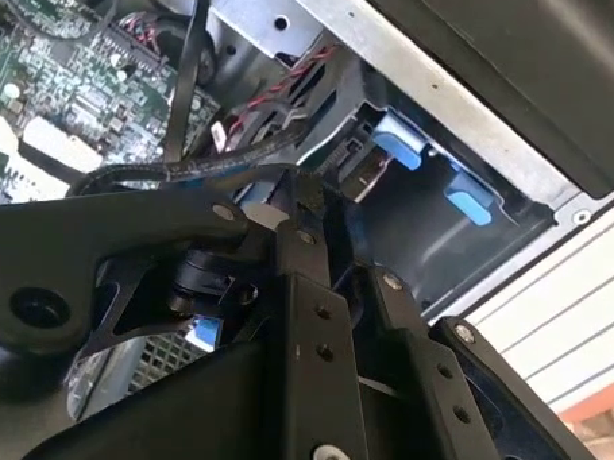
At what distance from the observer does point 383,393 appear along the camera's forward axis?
0.295ft

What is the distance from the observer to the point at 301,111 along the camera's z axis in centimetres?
19.7

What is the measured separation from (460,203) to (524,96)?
4.0 centimetres

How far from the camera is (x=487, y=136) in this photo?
0.145 m

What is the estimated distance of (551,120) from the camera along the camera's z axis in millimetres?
140

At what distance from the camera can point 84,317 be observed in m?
0.069

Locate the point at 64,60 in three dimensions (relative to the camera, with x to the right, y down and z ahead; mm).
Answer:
(-132, -92, 286)

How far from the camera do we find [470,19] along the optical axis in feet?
0.417

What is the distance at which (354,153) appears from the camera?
0.166m

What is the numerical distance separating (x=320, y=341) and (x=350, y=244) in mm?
54

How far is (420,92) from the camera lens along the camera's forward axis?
0.455 ft

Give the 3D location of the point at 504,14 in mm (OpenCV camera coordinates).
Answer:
(47, -51, 127)

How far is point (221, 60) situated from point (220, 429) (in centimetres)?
25.7

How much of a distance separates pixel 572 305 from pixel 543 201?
0.280 meters

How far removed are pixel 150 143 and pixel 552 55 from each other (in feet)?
0.775

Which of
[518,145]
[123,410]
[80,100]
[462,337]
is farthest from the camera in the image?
[80,100]

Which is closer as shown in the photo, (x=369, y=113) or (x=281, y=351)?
(x=281, y=351)

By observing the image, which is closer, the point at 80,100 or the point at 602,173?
the point at 602,173

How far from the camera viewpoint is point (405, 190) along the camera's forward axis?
25.6cm

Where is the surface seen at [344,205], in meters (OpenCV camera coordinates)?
(0.011, -0.007, 0.150)

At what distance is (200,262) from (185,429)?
4.2 cm

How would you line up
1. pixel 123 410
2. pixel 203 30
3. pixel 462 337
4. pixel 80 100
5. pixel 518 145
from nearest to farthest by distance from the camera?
pixel 123 410 → pixel 462 337 → pixel 518 145 → pixel 203 30 → pixel 80 100

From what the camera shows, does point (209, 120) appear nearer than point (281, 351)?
No
